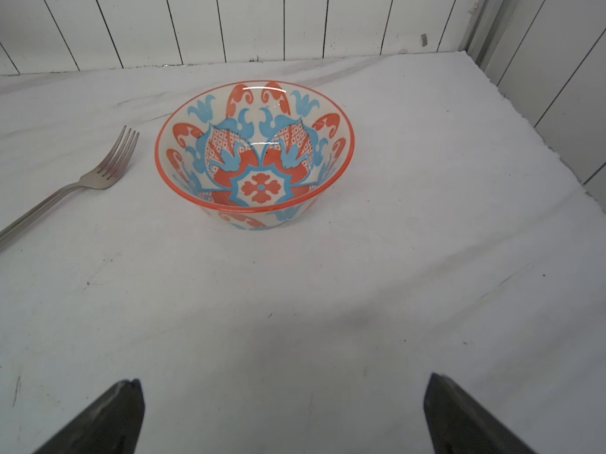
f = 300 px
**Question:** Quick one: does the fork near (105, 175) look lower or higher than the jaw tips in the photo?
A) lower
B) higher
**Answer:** B)

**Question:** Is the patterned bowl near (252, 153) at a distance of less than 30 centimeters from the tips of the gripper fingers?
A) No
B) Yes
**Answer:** B)

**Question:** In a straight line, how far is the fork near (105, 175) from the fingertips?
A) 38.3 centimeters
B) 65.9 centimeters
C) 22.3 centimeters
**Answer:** C)

